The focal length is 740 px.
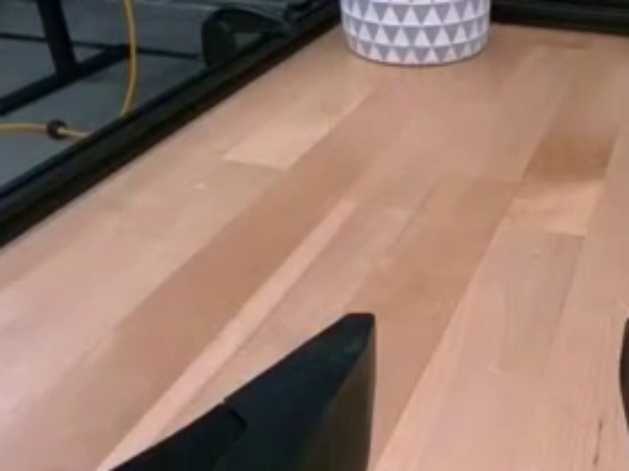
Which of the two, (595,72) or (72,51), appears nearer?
(595,72)

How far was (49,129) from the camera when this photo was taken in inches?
95.40

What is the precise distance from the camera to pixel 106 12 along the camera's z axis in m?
3.640

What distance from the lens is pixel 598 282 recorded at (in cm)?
34.8

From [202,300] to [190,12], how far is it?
11.291 ft

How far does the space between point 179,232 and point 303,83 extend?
229 mm

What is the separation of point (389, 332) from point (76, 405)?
13.1 cm

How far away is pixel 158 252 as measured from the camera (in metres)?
0.405

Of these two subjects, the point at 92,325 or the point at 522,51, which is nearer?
the point at 92,325

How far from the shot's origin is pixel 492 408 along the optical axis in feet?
0.940

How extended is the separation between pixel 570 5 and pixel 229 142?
1.312 feet

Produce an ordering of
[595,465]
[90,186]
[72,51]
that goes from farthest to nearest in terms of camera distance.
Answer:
[72,51] > [90,186] > [595,465]

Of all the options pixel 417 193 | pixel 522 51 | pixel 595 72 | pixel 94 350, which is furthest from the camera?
pixel 522 51

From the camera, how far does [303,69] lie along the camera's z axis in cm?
63.2

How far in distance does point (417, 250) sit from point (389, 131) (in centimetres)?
15.4

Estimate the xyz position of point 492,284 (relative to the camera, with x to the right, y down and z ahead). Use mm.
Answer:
(87, 24, 354)

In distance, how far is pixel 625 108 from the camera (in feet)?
1.711

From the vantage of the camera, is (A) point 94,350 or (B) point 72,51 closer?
(A) point 94,350

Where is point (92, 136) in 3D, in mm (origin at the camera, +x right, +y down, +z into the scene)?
(-137, -63, 495)

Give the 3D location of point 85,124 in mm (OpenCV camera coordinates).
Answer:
(-724, -360, 2538)

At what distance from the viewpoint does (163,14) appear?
3.573 metres

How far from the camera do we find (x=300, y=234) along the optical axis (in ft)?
1.342

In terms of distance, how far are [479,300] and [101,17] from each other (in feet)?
11.605
